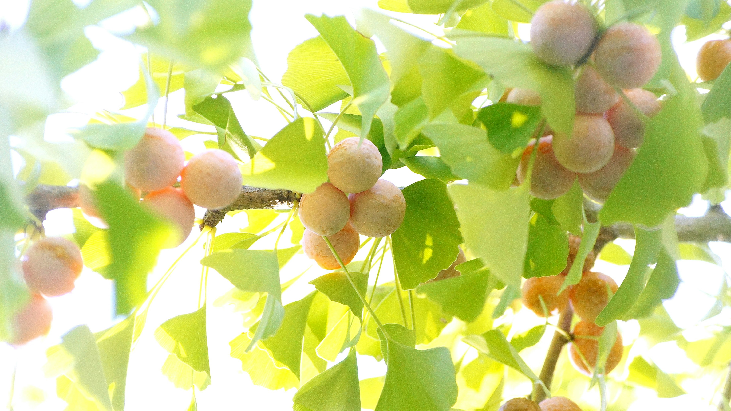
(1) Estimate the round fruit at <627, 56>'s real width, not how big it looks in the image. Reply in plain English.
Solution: Close to 1.0 inches.
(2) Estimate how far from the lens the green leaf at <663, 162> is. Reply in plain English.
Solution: Looks like 11.4 inches.
